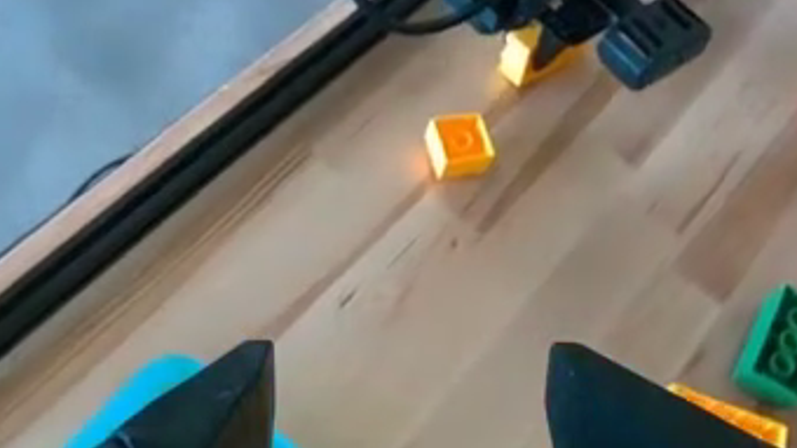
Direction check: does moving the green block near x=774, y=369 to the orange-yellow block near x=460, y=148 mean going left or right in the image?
left
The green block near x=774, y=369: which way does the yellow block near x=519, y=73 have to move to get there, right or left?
right
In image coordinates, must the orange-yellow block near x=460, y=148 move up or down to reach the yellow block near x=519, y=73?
up
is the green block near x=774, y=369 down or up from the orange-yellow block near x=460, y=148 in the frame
down
